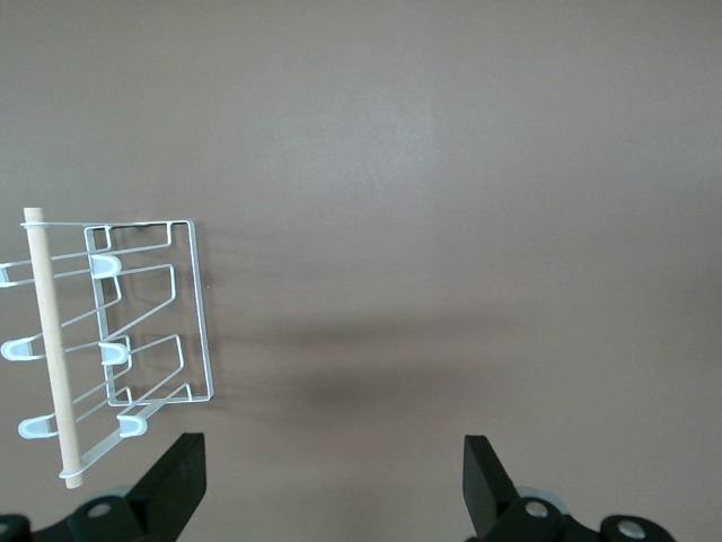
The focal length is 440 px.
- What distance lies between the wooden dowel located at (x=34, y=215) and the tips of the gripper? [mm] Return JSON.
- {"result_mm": 348}
